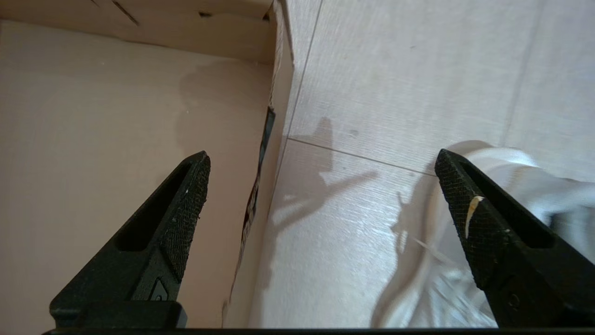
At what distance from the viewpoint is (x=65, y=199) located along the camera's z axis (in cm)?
30.2

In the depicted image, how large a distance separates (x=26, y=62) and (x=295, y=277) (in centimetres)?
34.7

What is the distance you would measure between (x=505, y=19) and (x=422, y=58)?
8.6 cm

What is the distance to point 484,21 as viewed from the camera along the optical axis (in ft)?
0.936

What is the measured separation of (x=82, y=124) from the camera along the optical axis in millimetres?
300

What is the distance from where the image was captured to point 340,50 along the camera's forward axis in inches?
11.56

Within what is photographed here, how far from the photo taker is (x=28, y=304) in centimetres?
30.4

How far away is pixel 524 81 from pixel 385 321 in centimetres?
27.3

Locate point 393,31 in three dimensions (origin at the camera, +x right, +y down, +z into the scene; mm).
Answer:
(93, -134, 290)

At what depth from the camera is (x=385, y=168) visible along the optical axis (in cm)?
29.7

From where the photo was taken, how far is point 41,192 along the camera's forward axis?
0.302 meters

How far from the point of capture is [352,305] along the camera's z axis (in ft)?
1.004

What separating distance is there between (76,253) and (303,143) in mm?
258

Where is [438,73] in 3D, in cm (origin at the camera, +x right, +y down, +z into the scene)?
(13.6, -9.3, 29.0)
